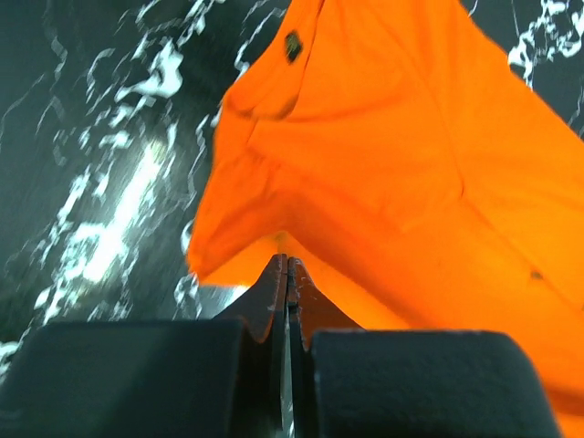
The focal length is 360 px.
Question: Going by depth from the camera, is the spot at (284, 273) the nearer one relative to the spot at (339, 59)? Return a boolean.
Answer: true

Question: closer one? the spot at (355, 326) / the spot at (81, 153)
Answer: the spot at (355, 326)

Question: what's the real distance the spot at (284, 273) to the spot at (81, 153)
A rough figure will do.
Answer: 23 cm

